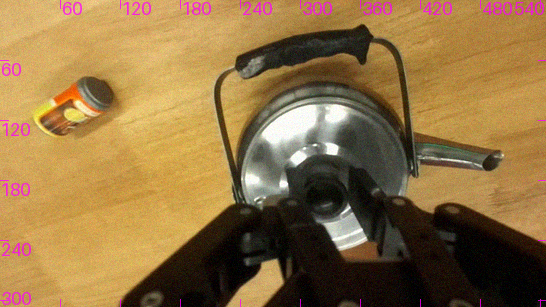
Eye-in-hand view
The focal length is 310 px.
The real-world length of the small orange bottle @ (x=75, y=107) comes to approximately 59 millimetres.
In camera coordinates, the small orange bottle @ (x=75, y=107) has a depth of 231 millimetres.
